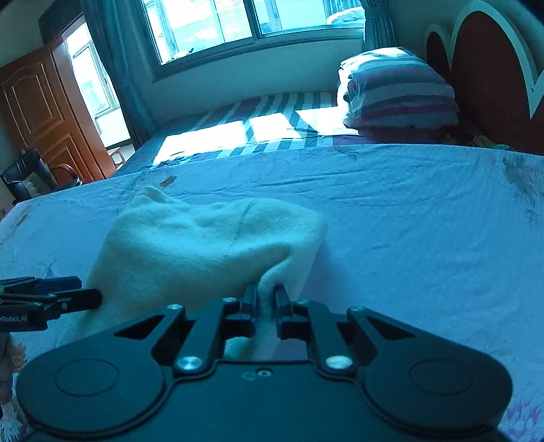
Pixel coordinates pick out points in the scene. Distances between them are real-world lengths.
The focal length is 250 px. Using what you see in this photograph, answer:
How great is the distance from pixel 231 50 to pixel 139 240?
1725 mm

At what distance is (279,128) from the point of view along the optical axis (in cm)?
110.1

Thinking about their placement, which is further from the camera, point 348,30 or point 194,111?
point 194,111

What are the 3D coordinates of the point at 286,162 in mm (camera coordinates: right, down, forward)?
(30, -99, 353)

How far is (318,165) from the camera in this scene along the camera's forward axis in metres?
0.329

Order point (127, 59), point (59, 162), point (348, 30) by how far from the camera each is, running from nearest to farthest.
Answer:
point (348, 30) → point (127, 59) → point (59, 162)

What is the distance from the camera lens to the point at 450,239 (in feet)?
0.627

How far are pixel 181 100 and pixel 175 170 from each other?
1571mm

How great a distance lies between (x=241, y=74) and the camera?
1482mm

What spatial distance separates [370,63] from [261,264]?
115.2 centimetres

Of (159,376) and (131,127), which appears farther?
(131,127)

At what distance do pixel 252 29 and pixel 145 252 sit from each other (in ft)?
5.703

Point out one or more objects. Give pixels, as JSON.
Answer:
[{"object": "black chair", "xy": [29, 170]}, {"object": "wooden door", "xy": [44, 112]}]

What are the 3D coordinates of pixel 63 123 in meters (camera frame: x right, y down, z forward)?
(-1.946, -1.036, 1.678)

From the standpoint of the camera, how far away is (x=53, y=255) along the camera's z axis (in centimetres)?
32.6

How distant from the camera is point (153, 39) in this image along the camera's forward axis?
1.376 meters

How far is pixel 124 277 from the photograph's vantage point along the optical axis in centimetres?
16.8

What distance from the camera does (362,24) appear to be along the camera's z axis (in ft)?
3.853
